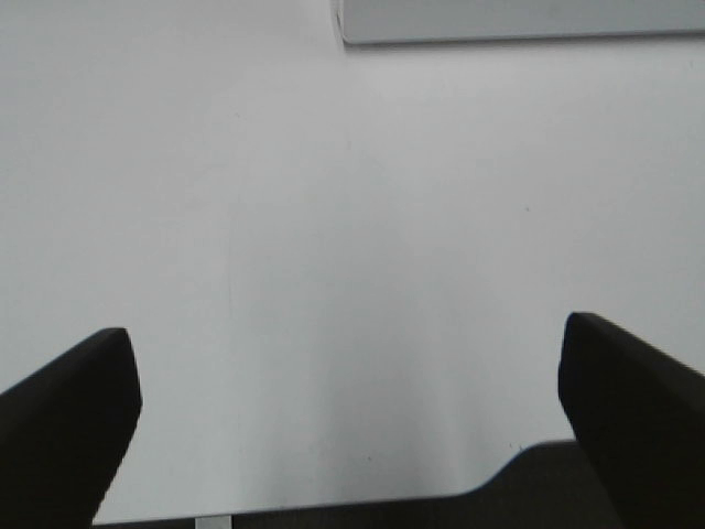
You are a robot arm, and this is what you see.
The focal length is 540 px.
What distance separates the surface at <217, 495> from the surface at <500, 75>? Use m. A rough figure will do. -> 0.39 m
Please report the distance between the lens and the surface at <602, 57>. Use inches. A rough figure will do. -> 19 in
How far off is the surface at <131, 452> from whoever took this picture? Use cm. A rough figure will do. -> 32 cm
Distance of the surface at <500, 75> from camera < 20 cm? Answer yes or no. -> no
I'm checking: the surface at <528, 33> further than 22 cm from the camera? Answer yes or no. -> yes
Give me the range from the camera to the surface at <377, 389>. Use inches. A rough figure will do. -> 14 in
